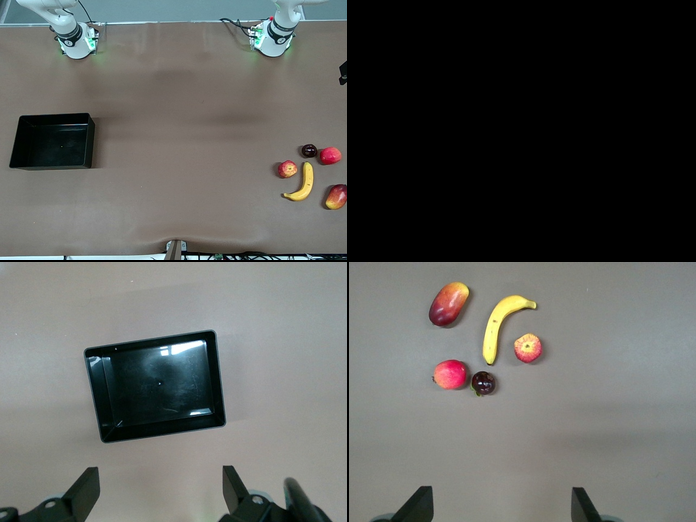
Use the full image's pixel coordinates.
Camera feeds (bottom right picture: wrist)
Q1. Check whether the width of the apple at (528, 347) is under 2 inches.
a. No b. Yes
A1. a

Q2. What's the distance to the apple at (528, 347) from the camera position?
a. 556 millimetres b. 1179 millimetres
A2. a

